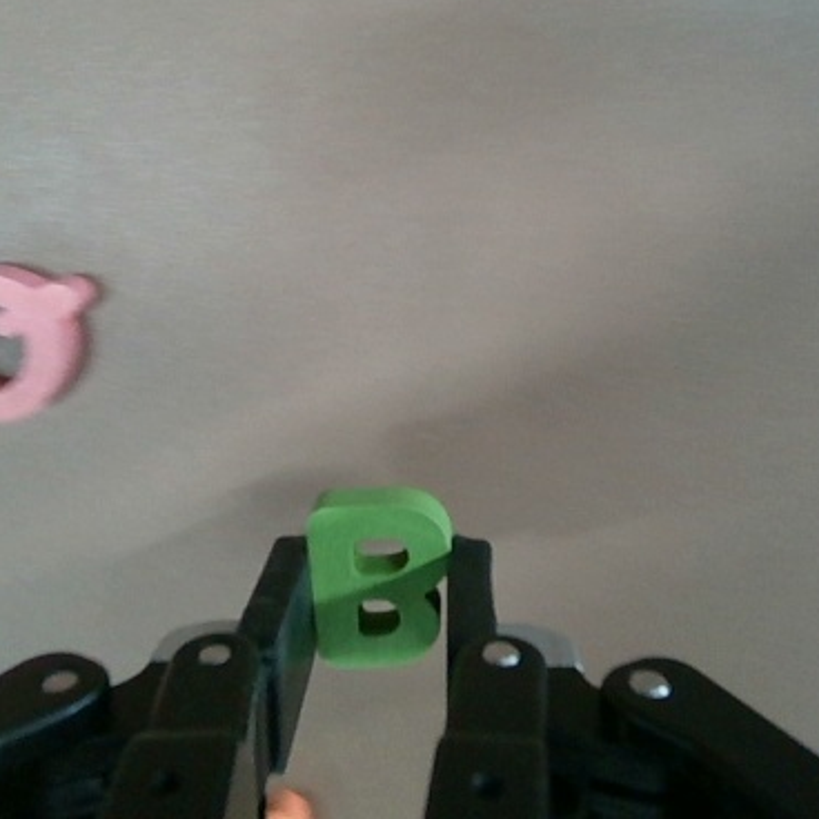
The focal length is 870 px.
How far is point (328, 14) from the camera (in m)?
0.169
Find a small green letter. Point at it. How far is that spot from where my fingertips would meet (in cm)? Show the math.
Where the fingertips would meet: pixel (378, 620), depth ≈ 16.4 cm
Small green letter: pixel (359, 561), depth ≈ 15.9 cm
Ahead = object depth - fingertip depth = 15.9 - 16.4 = -0.5 cm
Right of the fingertips ≈ -0.3 cm
Down from the fingertips ≈ -1.3 cm
Total distance = √(ahead² + right² + down²) = √((-0.5)² + (-0.3)² + (-1.3)²) = 1.4 cm
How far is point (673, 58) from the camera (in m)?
0.171
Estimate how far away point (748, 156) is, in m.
0.175
